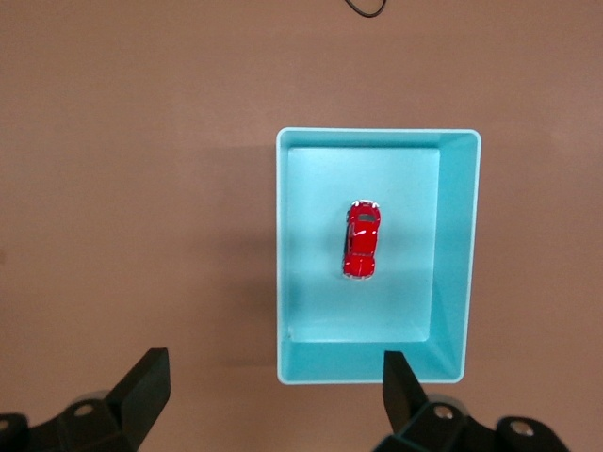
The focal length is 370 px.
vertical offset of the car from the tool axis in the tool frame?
1.4 inches up

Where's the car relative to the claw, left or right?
right

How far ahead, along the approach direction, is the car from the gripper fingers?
14.3 inches

